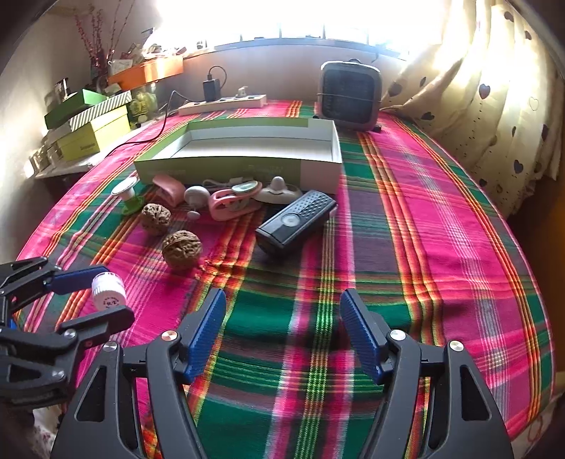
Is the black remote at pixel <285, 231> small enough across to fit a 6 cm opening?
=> Yes.
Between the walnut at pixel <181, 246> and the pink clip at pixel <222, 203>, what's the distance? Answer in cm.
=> 5
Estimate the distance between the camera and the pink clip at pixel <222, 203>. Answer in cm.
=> 17
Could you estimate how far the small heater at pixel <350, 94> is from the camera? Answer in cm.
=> 31
